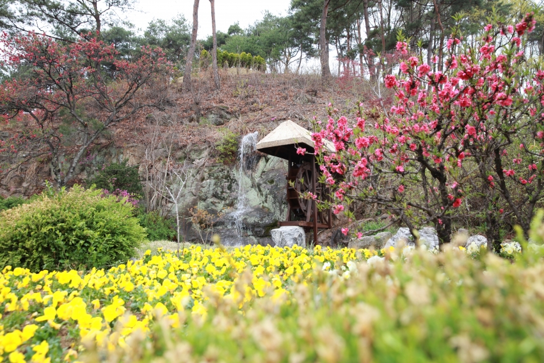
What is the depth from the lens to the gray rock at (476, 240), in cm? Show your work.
Edge pixels: (466, 241), (487, 240)
True size across the line of sight ≈ 33.8 cm
Size in pixels = √((487 − 466)² + (241 − 240)²) = 21 px
Focal length ≈ 350 px
Distance = focal length × true size ÷ size in pixels = 350 × 33.8 ÷ 21 = 563.3 cm
